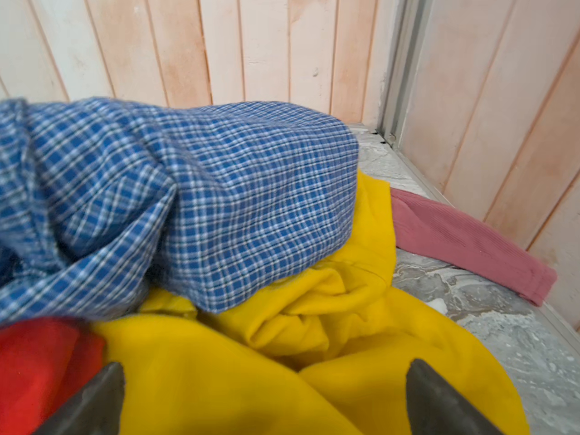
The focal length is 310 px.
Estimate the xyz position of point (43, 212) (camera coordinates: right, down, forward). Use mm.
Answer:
(-87, -2, 99)

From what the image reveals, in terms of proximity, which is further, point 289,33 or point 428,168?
point 428,168

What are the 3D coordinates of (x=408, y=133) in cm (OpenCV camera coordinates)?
(18.2, -12.3, 48.7)

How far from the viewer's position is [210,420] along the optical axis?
112 mm

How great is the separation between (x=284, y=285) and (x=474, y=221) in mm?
207

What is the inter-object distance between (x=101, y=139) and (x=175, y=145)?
0.094 ft

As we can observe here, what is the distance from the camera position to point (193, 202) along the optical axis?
12.6 cm

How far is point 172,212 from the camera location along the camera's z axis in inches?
4.96

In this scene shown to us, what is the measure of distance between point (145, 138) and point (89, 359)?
3.42 inches

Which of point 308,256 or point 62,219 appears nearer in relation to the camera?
point 62,219

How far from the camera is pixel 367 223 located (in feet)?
0.804

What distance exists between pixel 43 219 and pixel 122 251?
0.097 ft

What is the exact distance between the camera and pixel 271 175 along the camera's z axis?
0.527ft

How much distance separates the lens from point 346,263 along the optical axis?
0.671ft

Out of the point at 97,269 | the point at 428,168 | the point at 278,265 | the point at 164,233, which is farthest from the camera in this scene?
the point at 428,168

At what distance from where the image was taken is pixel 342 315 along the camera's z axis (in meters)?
0.183

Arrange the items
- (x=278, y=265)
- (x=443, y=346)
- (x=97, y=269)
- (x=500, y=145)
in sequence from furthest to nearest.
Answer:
(x=500, y=145) → (x=443, y=346) → (x=278, y=265) → (x=97, y=269)

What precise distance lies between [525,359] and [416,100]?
346 mm

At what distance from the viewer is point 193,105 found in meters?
0.441

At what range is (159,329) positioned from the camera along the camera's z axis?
0.126 m

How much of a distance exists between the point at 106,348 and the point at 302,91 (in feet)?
1.384

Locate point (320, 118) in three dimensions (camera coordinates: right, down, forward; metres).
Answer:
(0.020, -0.066, 0.215)

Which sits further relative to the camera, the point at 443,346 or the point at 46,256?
the point at 443,346
